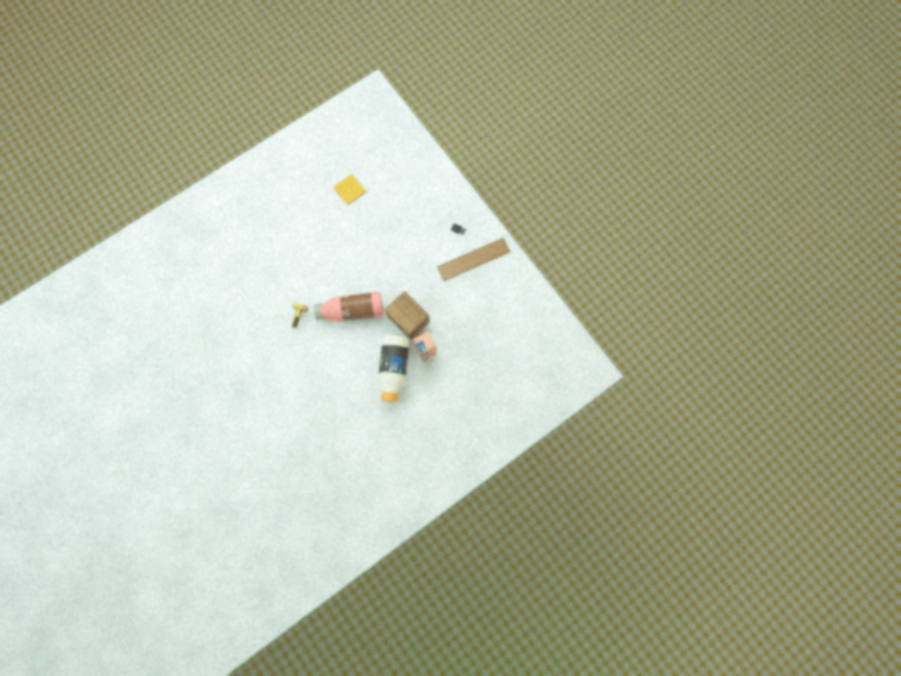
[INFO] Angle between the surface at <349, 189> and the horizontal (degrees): 0
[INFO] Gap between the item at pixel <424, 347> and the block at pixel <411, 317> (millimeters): 17
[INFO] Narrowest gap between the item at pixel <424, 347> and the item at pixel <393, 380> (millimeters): 9
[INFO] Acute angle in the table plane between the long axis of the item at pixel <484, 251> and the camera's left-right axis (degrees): 25
